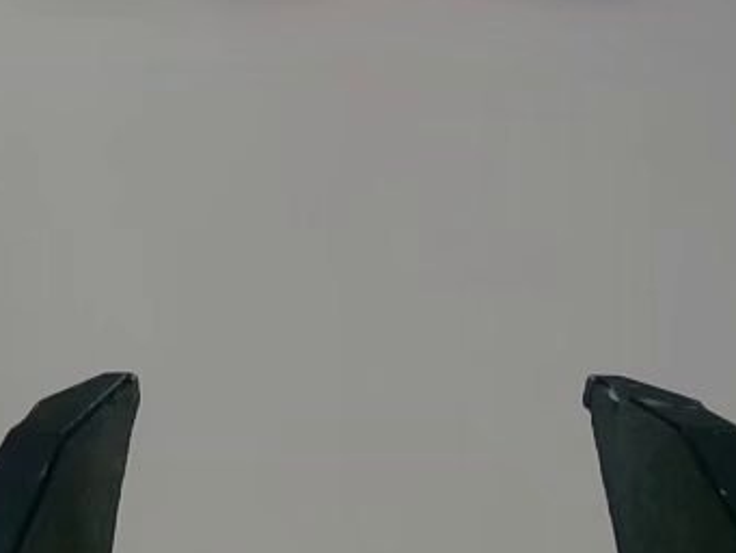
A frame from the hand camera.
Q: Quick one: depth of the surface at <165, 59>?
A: Roughly 32.4 cm.
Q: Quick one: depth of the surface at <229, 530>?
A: Roughly 18.2 cm.
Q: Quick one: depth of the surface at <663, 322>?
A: Roughly 26.1 cm.
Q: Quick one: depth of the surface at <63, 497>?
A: Roughly 9.3 cm.
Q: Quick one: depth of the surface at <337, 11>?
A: Roughly 38.4 cm.
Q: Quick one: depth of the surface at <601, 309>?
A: Roughly 26.0 cm.
